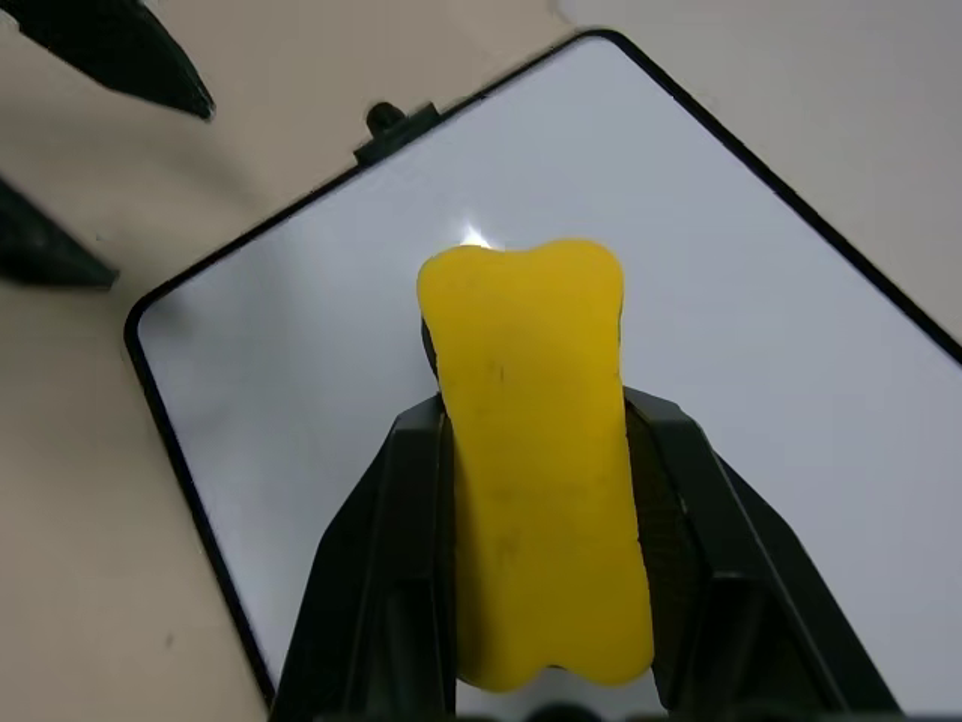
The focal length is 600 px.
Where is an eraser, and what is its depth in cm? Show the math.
Position in the image: (534, 453)
Opposite edges: (517, 252), (552, 665)
Span in the image = sqrt((552 - 517)^2 + (665 - 252)^2) = 414 px
Real span: about 6.1 cm
Depth = focal length * real span / span in the image = 600 * 6.1 / 414 = 8.8 cm
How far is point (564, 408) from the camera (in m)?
0.087
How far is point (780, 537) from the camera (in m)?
0.066
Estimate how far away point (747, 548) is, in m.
0.064
